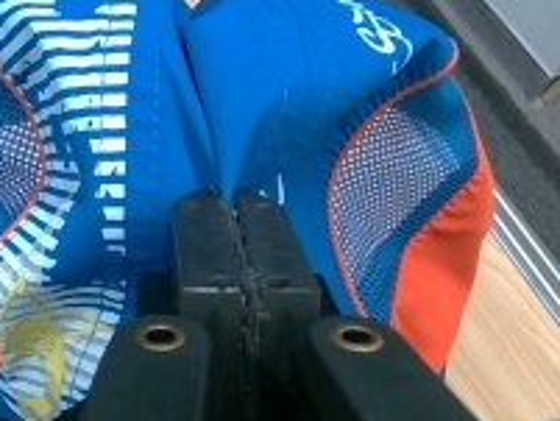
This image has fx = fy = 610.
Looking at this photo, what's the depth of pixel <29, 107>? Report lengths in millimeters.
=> 111 mm
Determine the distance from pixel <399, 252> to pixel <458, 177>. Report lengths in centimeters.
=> 2.3 cm
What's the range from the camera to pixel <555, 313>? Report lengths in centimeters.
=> 125.7 cm
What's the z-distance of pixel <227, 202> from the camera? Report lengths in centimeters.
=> 11.7 cm
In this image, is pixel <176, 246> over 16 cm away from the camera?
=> No
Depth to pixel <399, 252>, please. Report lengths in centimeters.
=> 15.7 cm
